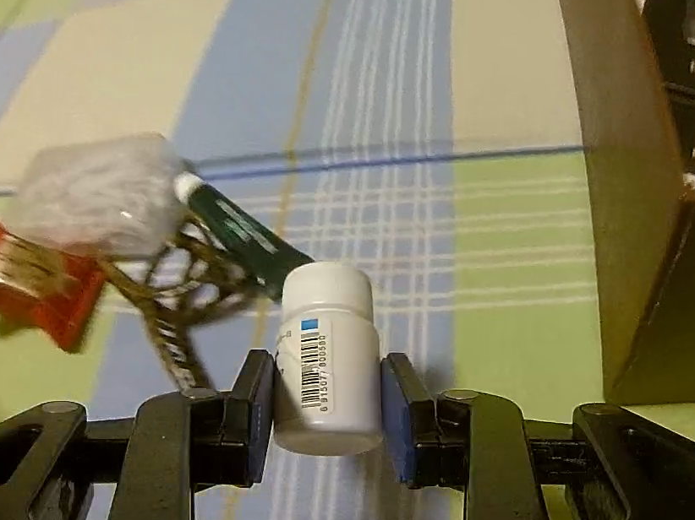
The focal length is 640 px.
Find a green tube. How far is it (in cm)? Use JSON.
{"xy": [236, 228], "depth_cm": 26.8}
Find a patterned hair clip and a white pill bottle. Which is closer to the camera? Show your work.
Patterned hair clip: at (177, 308), depth ≈ 25.9 cm
White pill bottle: at (329, 359), depth ≈ 13.3 cm
Depths: 13.3 < 25.9
Answer: white pill bottle
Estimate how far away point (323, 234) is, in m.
0.267
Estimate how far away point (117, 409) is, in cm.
23.7
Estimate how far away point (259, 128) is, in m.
0.314
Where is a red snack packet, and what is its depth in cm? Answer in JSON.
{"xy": [24, 278], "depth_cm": 25.6}
